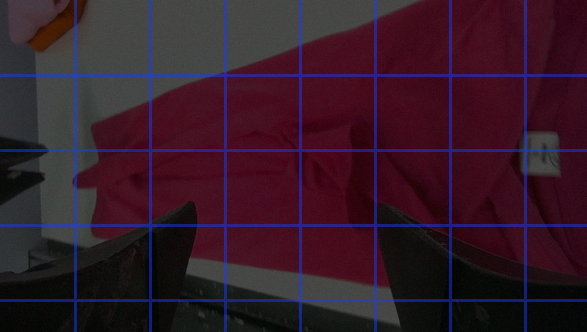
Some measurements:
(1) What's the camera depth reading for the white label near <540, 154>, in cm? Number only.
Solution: 19.1
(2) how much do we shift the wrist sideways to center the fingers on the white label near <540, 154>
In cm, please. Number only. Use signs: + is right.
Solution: 16.3
